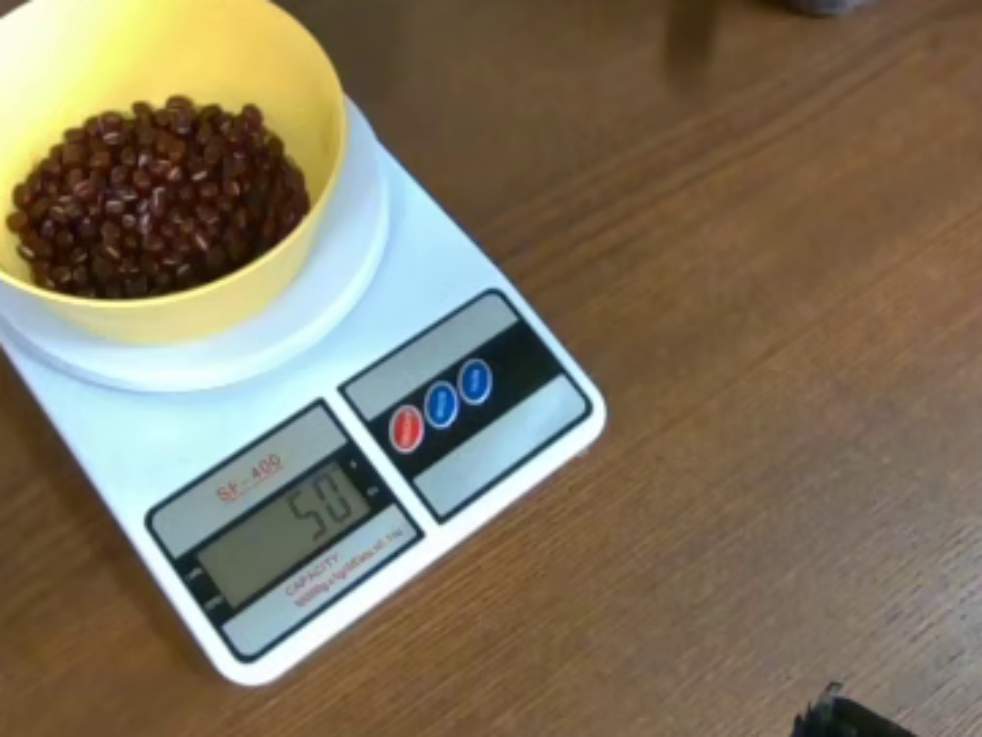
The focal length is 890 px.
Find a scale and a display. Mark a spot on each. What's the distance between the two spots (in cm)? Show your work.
Scale: at (300, 447), depth ≈ 28.2 cm
Display: at (300, 520), depth ≈ 27.6 cm
Offset across the image ≈ 2.3 cm
Depth offset = 28.2 - 27.6 = 0.6 cm
Straight-line distance = sqrt(offset across the image^2 + depth offset^2) = sqrt(2.3^2 + 0.6^2) = 2.4 cm
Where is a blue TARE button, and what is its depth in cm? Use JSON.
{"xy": [477, 371], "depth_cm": 29.8}
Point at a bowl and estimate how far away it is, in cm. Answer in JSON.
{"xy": [131, 39], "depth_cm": 28.6}
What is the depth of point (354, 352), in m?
0.295
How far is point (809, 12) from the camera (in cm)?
39.9
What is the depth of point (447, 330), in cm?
30.1
